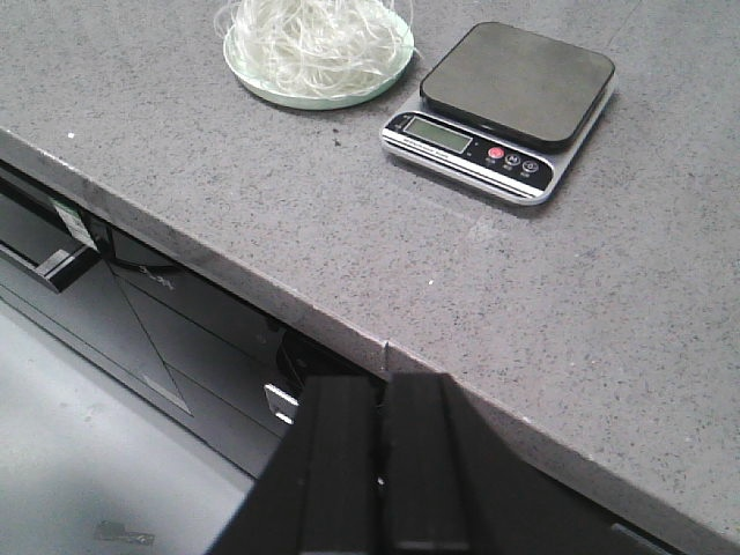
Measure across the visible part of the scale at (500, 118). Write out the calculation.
Physical size ~ 14.2 cm
Edge pixels: (428, 74), (583, 141)
Size in pixels = sqrt((583 - 428)**2 + (141 - 74)**2) = 169 px
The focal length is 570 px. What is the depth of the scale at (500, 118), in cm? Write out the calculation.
Distance from the camera = focal length * physical size / size in pixels = 570 * 14.2 / 169 = 47.9 cm
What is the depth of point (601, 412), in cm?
34.3
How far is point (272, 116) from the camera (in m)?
0.518
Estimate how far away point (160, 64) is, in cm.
56.7
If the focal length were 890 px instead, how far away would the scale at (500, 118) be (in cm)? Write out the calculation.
Distance from the camera = focal length * physical size / size in pixels = 890 * 14.2 / 169 = 74.8 cm
